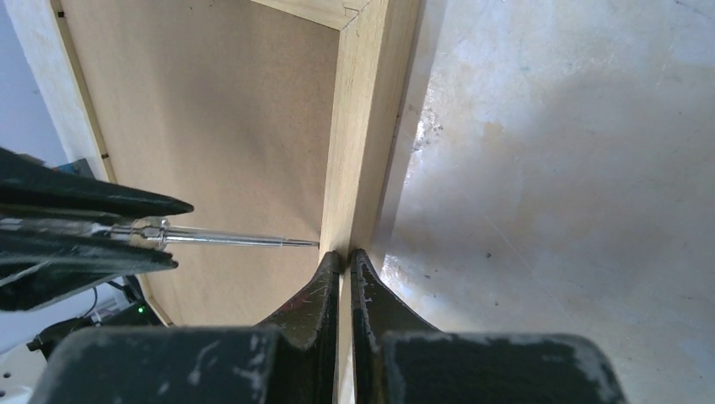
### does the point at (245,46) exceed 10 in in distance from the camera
No

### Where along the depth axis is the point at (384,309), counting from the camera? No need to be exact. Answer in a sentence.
I'd say 3 in.

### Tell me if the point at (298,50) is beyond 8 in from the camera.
No

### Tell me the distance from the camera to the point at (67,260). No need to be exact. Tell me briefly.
Around 5 in.

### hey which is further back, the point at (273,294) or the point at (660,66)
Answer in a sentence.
It would be the point at (273,294).

